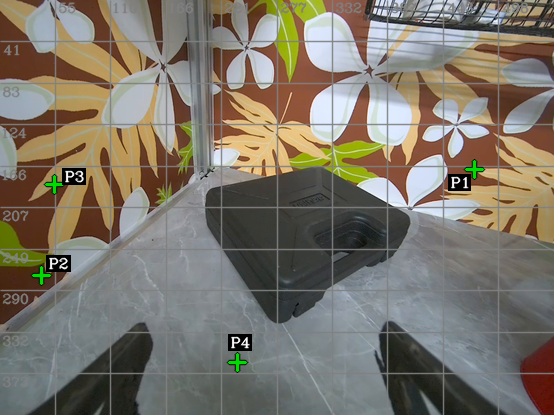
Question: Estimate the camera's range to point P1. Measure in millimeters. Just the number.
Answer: 452

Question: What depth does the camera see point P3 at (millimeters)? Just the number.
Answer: 256

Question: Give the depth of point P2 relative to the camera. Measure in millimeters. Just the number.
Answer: 266

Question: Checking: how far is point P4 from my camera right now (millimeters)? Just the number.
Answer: 209

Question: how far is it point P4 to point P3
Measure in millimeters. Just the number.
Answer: 276

